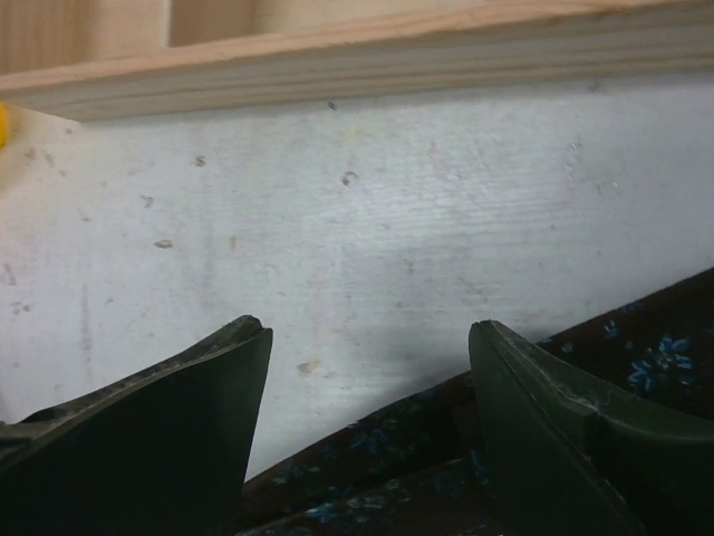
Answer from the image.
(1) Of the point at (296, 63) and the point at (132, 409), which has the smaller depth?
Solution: the point at (132, 409)
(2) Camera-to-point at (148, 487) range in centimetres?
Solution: 7.5 cm
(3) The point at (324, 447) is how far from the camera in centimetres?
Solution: 19.5 cm
